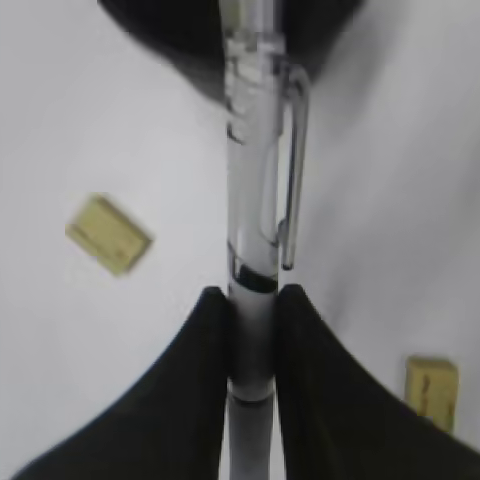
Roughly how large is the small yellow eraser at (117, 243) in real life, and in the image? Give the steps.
Physical span ≈ 3.4 cm
Endpoints: (80, 212), (138, 260)
Apparent span = √((138 − 80)² + (260 − 212)²) = 75 px
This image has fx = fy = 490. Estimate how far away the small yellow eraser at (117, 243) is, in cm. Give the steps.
Depth = focal length × physical span / apparent span = 490 × 3.4 / 75 = 22.2 cm
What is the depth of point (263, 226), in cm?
10.0
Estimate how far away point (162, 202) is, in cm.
22.6
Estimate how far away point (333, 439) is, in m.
0.062
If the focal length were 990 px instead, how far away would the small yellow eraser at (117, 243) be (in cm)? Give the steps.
Depth = focal length × physical span / apparent span = 990 × 3.4 / 75 = 44.9 cm
